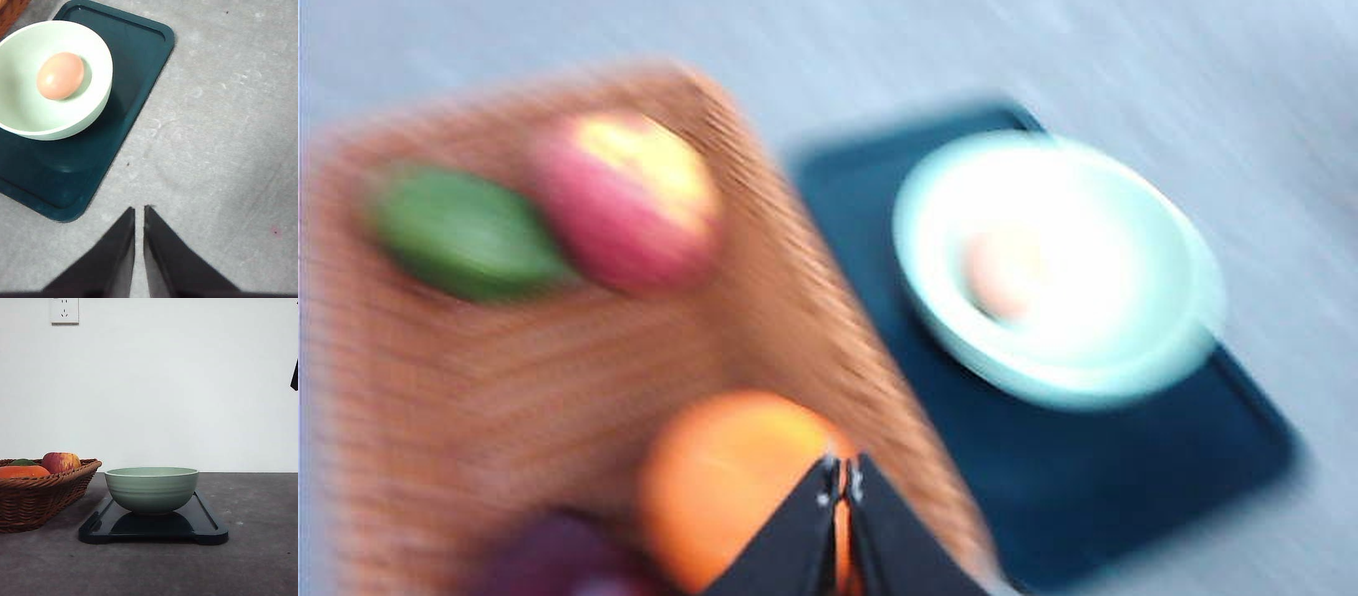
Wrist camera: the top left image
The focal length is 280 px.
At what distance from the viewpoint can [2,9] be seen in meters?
0.34

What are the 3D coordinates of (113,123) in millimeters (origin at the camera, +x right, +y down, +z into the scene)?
(-40, -29, 318)

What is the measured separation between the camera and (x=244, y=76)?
13.20 inches

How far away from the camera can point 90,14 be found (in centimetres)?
37.6

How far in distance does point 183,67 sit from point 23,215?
0.25 meters

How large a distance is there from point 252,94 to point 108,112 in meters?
0.17

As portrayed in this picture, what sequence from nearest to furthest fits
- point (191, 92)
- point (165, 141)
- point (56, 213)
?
point (56, 213)
point (165, 141)
point (191, 92)

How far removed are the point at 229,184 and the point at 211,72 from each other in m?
0.14

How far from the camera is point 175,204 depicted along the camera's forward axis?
28.6 centimetres

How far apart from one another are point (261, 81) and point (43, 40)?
0.825ft

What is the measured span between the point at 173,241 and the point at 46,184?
0.23 metres

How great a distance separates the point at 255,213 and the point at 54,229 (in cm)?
20.1

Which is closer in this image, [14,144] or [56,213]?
[56,213]

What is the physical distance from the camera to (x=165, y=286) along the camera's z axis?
0.238 ft

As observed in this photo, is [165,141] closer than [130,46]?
Yes

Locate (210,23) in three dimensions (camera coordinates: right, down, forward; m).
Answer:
(0.079, -0.161, 0.365)

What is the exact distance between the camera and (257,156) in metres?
0.30

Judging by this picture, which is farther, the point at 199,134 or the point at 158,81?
the point at 158,81

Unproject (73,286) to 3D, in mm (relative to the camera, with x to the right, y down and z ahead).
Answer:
(-18, 33, 68)

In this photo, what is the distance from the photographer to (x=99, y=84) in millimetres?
311

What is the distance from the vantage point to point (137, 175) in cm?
29.8

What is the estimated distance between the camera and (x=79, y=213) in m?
0.28

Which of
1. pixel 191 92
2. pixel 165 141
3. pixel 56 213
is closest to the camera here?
pixel 56 213
